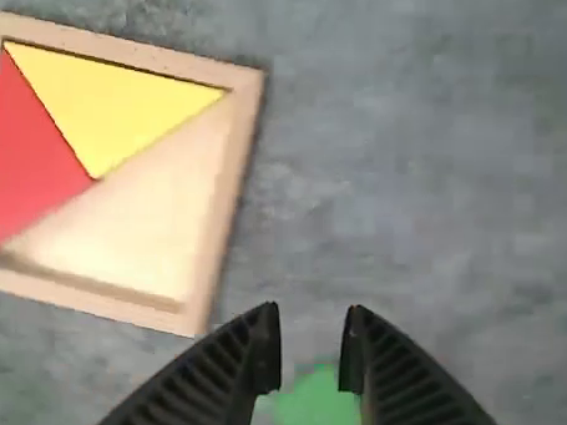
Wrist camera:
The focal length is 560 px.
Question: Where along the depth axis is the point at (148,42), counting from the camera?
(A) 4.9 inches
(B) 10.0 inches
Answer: B

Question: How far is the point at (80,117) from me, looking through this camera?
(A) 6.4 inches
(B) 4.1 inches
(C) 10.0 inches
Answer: C

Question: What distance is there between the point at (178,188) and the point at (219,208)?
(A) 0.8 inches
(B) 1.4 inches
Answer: A

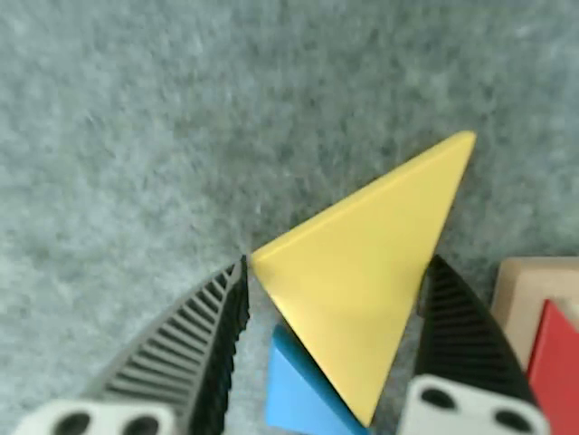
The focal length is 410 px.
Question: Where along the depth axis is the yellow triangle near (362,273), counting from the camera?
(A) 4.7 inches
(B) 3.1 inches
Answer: A

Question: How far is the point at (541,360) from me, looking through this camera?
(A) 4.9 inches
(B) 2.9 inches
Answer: A

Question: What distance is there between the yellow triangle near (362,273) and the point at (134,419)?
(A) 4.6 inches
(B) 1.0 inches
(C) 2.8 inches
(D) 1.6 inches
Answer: C

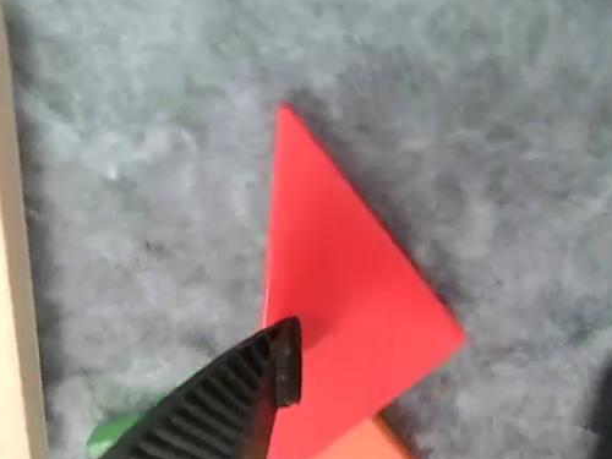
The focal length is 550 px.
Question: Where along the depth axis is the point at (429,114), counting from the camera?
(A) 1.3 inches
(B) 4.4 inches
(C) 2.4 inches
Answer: B

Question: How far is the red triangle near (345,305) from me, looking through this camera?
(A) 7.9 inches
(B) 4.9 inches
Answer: B

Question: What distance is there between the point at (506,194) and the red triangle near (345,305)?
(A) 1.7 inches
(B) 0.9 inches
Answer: A

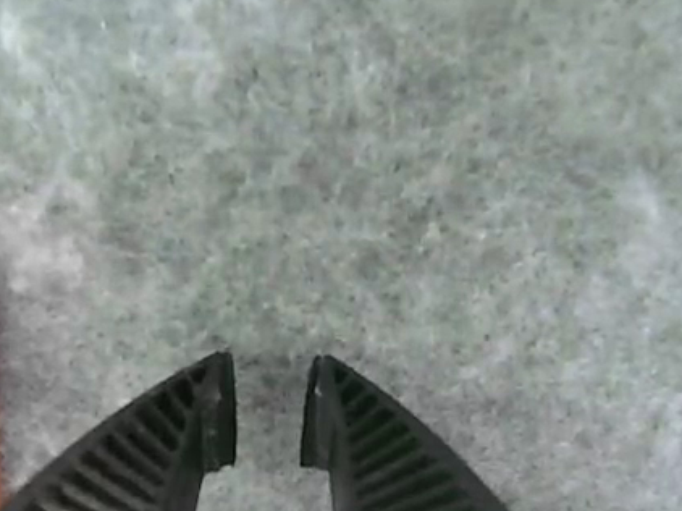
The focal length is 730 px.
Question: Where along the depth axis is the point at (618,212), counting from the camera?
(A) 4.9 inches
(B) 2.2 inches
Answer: A

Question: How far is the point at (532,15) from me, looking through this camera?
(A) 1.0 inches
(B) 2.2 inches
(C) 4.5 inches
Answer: C

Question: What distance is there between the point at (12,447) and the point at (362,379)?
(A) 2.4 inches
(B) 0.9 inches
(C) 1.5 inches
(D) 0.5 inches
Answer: A

